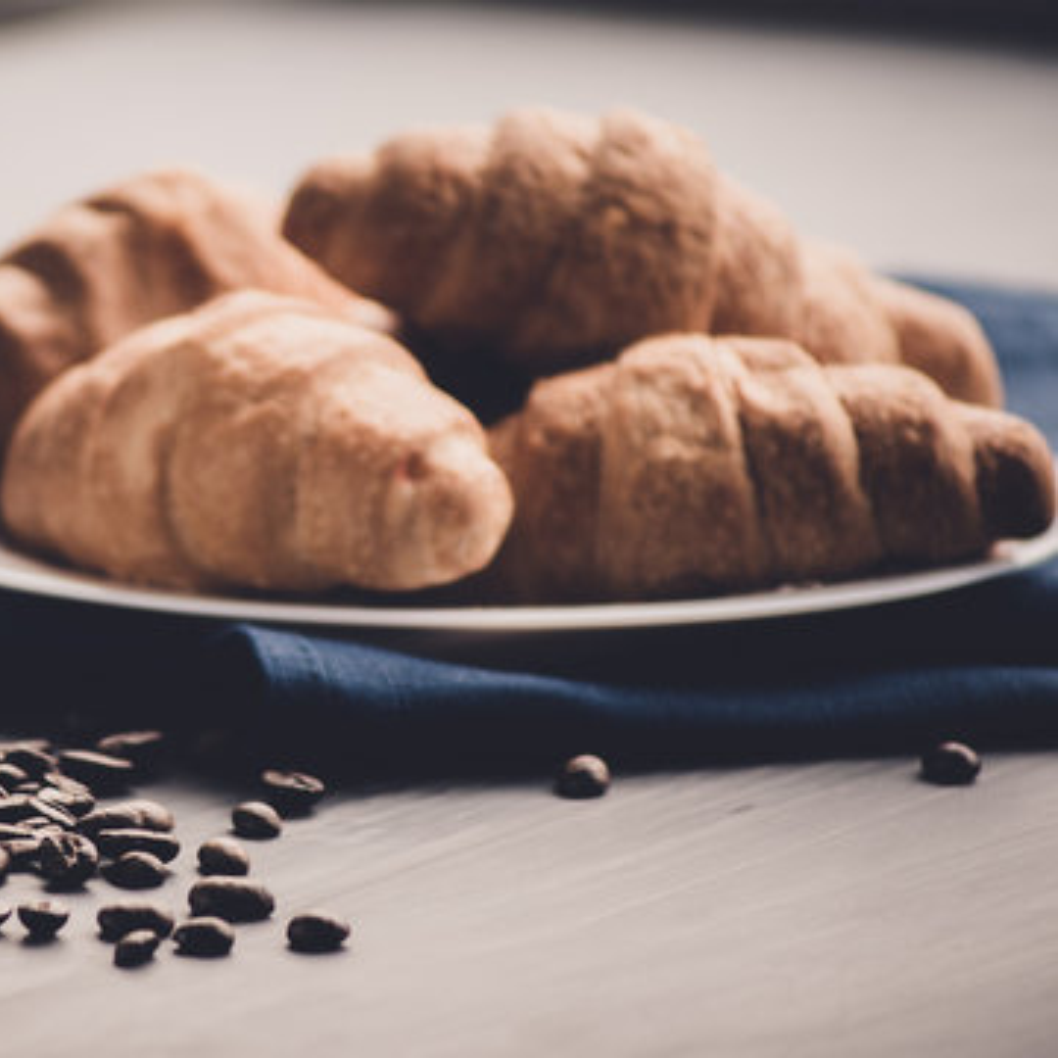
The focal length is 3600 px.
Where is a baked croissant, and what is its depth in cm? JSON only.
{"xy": [606, 251], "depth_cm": 61.6}
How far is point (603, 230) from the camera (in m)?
0.617
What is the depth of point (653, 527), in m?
0.587
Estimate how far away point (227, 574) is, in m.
0.594
